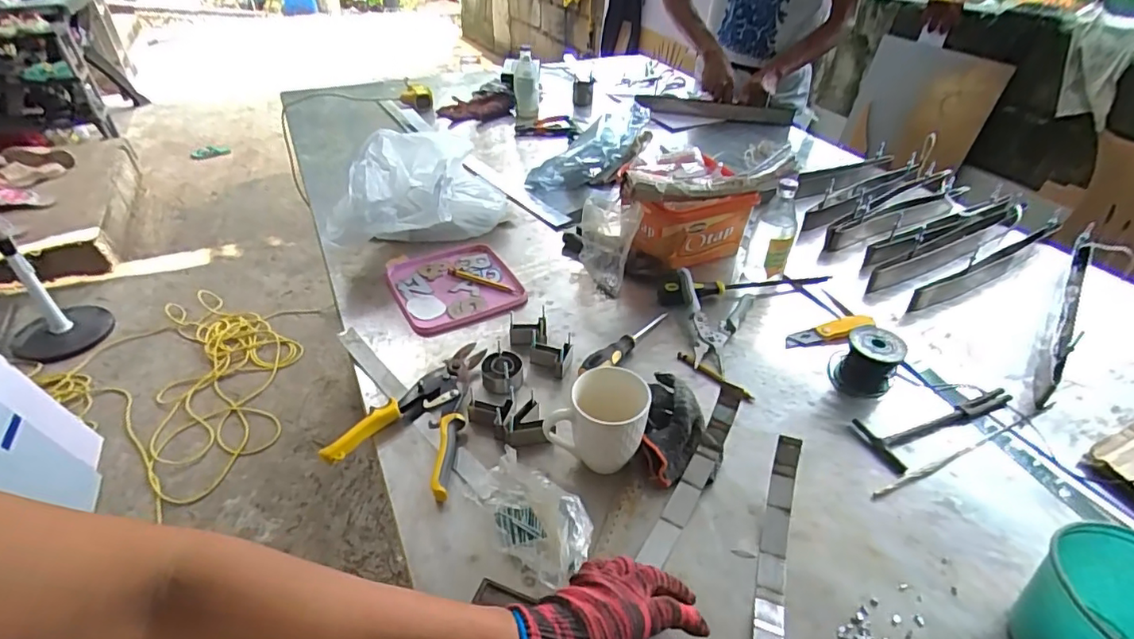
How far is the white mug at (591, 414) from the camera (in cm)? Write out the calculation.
Endpoints: (635, 372), (574, 456)
True span ~ 11.7 cm
Span in the image = sqrt((635 - 574)**2 + (456 - 372)**2) = 104 px
Focal length ~ 560 px
Depth = focal length * true span / span in the image = 560 * 11.7 / 104 = 63.0 cm
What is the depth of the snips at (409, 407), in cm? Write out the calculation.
Endpoints: (485, 352), (431, 493)
True span ~ 18.5 cm
Span in the image = sqrt((485 - 431)**2 + (493 - 352)**2) = 151 px
Depth = focal length * true span / span in the image = 560 * 18.5 / 151 = 68.6 cm
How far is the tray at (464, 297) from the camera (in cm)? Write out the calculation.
Endpoints: (396, 304), (510, 269)
True span ~ 19.4 cm
Span in the image = sqrt((510 - 396)**2 + (304 - 269)**2) = 119 px
Depth = focal length * true span / span in the image = 560 * 19.4 / 119 = 91.3 cm
